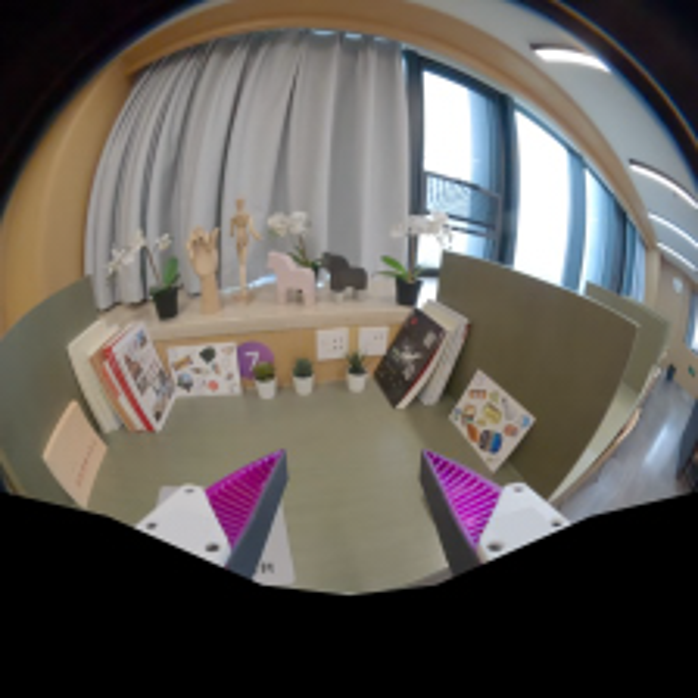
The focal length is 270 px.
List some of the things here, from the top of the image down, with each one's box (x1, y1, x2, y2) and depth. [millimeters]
1. wooden mannequin figure: [231, 199, 262, 302]; 718 mm
2. white orchid plant: [268, 212, 321, 274]; 748 mm
3. white orchid plant: [377, 212, 452, 284]; 637 mm
4. wooden mannequin figure: [187, 227, 221, 315]; 597 mm
5. small potted plant: [109, 231, 181, 321]; 622 mm
6. pink horse figurine: [268, 252, 315, 305]; 725 mm
7. black horse figurine: [321, 252, 368, 299]; 769 mm
8. white book: [418, 299, 471, 405]; 624 mm
9. black book: [374, 308, 446, 408]; 710 mm
10. white book: [109, 321, 174, 433]; 524 mm
11. purple round sign: [237, 343, 274, 380]; 701 mm
12. sticker sheet: [168, 343, 240, 396]; 675 mm
13. small potted plant: [346, 352, 368, 393]; 740 mm
14. small potted plant: [293, 358, 315, 396]; 710 mm
15. small potted plant: [252, 361, 277, 399]; 690 mm
16. sticker sheet: [449, 371, 536, 471]; 529 mm

